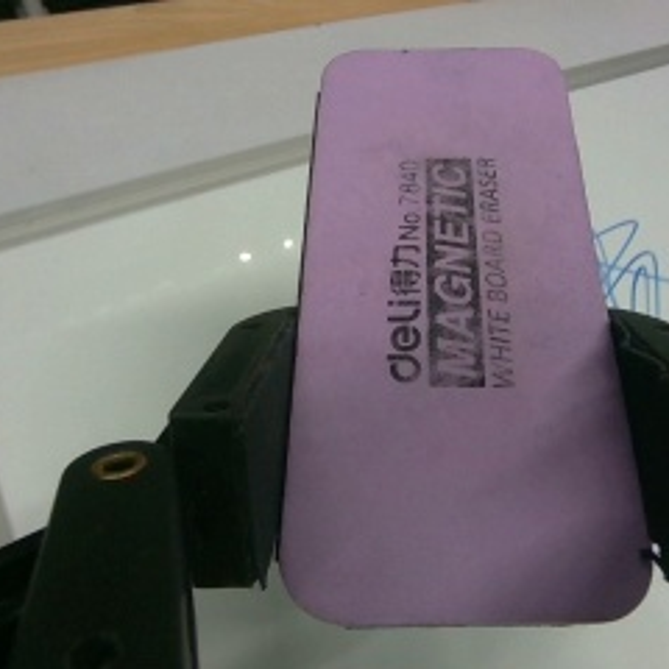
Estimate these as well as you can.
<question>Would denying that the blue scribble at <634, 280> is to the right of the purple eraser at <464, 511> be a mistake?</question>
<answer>Yes</answer>
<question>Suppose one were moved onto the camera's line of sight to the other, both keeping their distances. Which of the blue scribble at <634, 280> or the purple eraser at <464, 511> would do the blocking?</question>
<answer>The purple eraser</answer>
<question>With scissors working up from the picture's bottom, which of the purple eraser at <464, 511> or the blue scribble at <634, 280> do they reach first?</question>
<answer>The purple eraser</answer>
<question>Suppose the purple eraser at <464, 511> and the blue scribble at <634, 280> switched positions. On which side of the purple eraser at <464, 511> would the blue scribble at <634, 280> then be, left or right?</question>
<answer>Left</answer>
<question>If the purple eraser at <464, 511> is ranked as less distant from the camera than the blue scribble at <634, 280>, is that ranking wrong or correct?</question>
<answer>Correct</answer>
